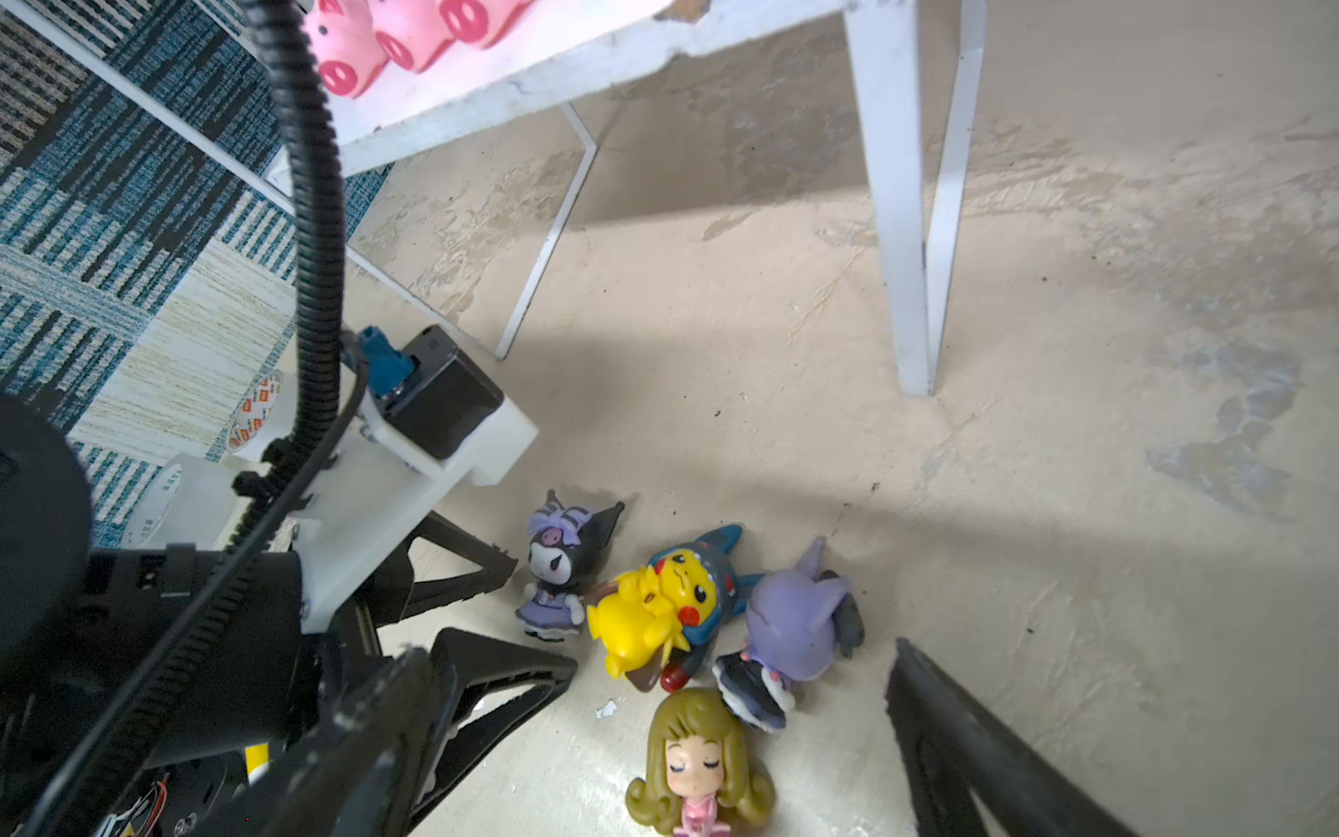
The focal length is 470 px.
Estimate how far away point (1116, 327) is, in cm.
18.0
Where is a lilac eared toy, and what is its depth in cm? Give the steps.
Pixel: (802, 614)
Opposite edges: (727, 702), (842, 577)
Span in the image = √((842 − 727)² + (702 − 577)²) = 170 px
Physical span ≈ 5.9 cm
Distance = focal length × physical span ÷ span in the image = 470 × 5.9 ÷ 170 = 16.3 cm
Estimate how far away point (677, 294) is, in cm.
29.8
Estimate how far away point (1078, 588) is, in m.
0.156
